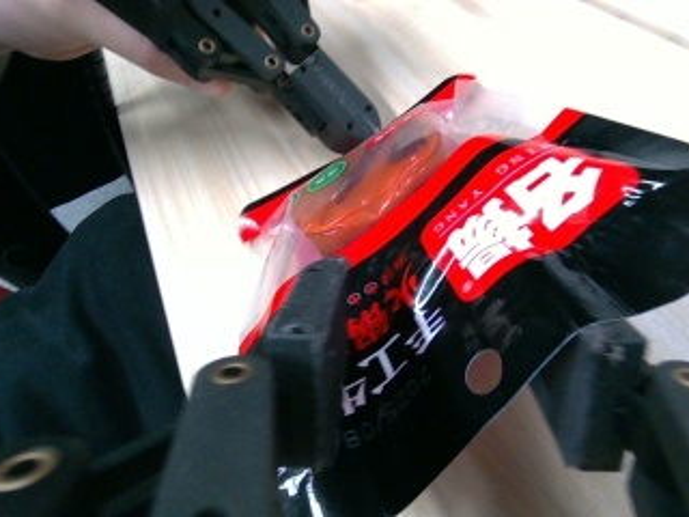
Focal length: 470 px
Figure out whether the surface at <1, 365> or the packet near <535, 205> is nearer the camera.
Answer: the packet near <535, 205>
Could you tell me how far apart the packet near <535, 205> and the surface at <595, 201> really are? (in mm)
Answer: 15 mm
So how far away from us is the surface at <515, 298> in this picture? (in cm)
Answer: 8 cm
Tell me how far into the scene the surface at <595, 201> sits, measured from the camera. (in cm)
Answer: 9 cm
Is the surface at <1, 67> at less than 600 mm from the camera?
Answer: yep
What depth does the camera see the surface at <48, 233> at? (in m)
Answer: 0.42 m
